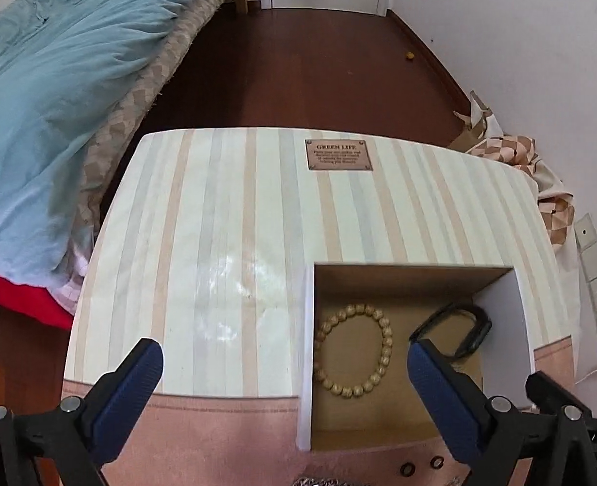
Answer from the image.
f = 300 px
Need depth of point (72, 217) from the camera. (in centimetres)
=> 27.8 cm.
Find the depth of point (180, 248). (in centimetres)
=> 27.2 cm.
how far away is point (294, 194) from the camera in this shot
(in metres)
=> 0.308 m.
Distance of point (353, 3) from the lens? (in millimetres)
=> 1669 mm.
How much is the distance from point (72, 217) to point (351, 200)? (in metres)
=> 0.325 m.
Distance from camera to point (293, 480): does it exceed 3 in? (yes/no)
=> Yes.
